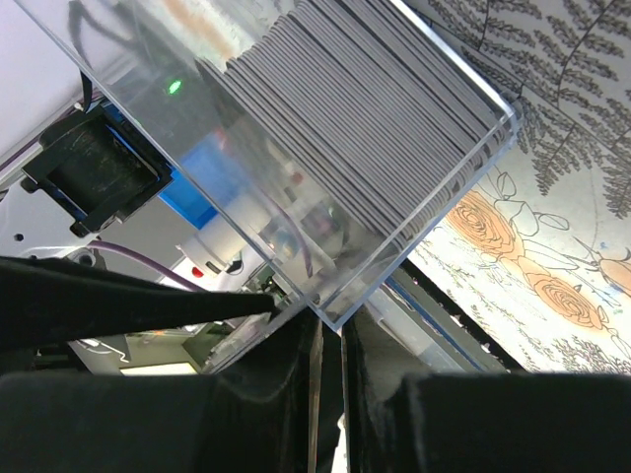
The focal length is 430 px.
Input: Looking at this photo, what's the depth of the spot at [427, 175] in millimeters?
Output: 87
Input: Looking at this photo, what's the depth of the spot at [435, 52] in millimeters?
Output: 90
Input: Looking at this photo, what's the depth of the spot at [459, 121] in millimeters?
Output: 89
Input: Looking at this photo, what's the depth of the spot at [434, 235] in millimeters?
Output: 196
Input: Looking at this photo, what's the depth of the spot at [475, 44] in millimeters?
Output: 89
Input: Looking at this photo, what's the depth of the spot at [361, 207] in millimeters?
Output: 86
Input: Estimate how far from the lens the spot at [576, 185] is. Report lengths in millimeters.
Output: 96
